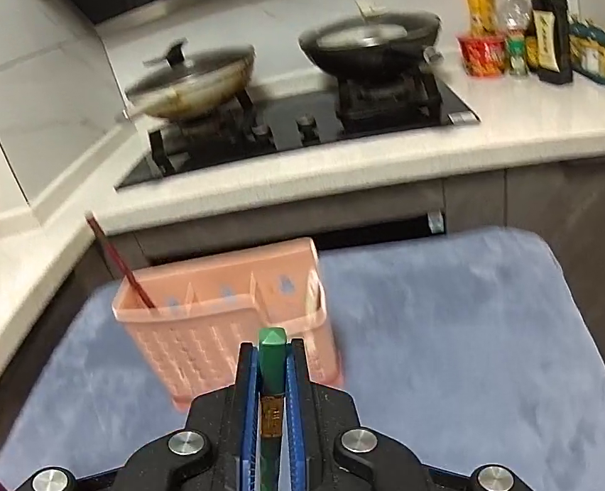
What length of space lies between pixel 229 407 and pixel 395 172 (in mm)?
673

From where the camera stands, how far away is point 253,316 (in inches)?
14.15

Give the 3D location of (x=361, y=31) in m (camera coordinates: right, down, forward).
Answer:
(0.134, -0.463, 0.871)

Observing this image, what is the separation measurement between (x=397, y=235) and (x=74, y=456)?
2.099 ft

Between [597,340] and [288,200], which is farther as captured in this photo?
[597,340]

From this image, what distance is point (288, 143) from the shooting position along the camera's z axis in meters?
0.858

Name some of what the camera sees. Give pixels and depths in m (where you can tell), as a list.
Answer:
- stove (307,127): 0.843 m
- green chopstick (273,482)
- basket (229,333): 0.371 m
- wok (193,81): 0.854 m
- pan (371,45): 0.781 m

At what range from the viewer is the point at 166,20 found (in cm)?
111.5

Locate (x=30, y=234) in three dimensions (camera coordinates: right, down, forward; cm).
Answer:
(-58.1, -2.5, 81.7)

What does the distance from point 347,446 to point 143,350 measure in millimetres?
369

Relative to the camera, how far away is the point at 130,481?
0.198 feet

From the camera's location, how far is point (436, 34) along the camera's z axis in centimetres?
82.9

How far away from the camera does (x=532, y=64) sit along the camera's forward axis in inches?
37.47

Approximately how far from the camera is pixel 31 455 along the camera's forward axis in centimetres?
41.3

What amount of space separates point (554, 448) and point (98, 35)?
1425 millimetres

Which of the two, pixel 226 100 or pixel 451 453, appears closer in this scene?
pixel 451 453

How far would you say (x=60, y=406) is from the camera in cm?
47.3

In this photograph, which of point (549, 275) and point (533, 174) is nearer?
point (549, 275)
